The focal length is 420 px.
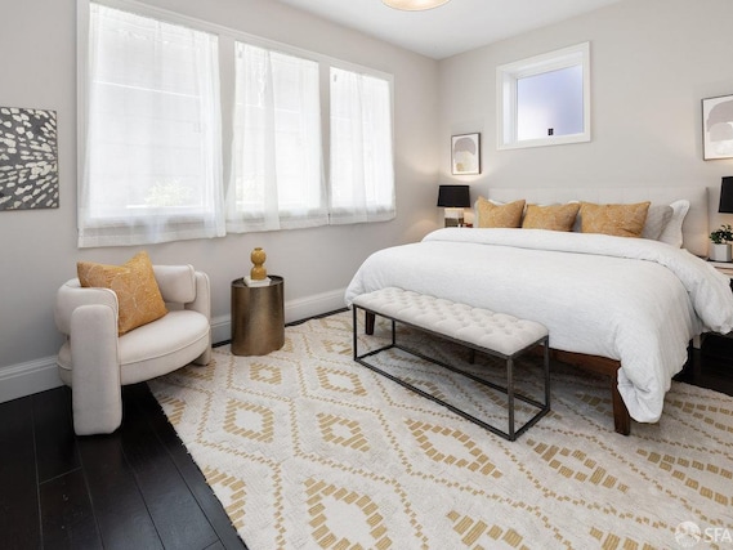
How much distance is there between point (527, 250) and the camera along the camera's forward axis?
118 inches

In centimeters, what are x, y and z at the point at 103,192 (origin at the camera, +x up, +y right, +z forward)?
(51, -163, 261)

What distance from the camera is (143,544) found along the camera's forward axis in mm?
1379

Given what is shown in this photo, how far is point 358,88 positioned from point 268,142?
1223mm

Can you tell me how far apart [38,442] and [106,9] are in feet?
8.06

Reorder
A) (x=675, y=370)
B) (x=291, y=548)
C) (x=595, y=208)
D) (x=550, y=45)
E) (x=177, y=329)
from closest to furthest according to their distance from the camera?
(x=291, y=548) → (x=675, y=370) → (x=177, y=329) → (x=595, y=208) → (x=550, y=45)

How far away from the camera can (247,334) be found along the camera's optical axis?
2931mm

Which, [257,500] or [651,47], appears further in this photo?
[651,47]

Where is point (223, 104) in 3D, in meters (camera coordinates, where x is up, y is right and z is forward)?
(1.27, -1.07, 3.13)

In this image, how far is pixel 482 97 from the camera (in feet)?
14.9

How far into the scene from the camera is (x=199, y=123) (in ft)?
9.77

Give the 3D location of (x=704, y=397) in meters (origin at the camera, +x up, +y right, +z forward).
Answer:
(-0.66, 1.83, 2.24)

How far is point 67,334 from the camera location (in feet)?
6.94

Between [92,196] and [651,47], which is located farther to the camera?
[651,47]

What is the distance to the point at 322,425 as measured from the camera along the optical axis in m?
2.07

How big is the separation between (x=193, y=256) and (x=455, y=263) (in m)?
1.90

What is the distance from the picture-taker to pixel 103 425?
198 centimetres

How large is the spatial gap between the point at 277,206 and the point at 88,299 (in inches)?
66.9

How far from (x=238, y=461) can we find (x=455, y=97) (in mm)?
4448

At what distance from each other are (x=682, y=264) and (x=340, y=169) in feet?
9.06

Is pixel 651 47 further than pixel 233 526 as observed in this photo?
Yes

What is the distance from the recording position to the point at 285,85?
3466 millimetres

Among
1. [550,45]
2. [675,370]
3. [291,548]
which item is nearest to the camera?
[291,548]
